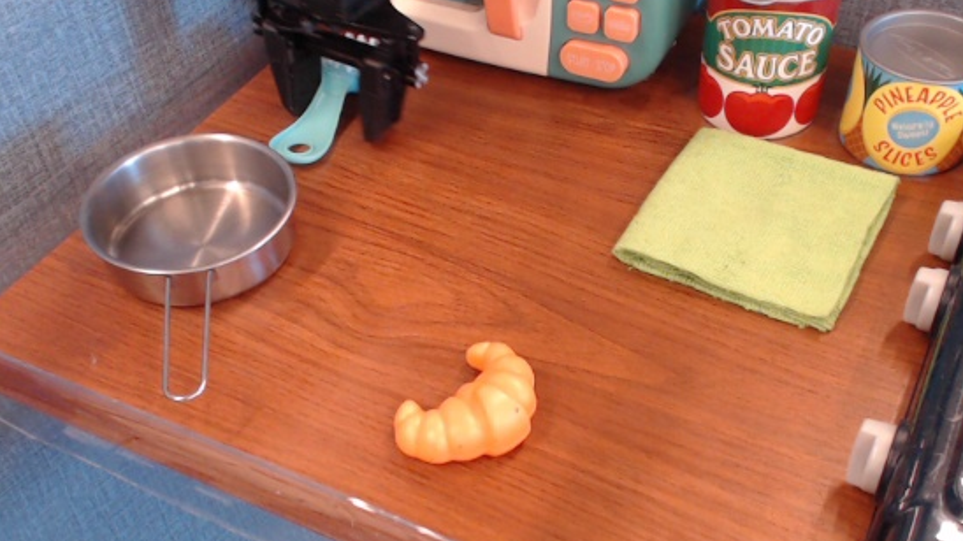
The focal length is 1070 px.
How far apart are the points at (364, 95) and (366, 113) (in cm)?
1.1
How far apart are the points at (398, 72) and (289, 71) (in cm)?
6.6
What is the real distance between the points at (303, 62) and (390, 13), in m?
0.066
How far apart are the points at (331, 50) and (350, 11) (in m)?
0.031
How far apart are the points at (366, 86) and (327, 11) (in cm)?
4.1
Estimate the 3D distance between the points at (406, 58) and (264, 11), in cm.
8.8
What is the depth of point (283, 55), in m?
0.557
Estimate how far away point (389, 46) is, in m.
0.534
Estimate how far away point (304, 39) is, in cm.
55.6
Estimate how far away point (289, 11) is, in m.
0.554
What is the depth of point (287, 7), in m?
0.557
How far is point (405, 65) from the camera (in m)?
0.536
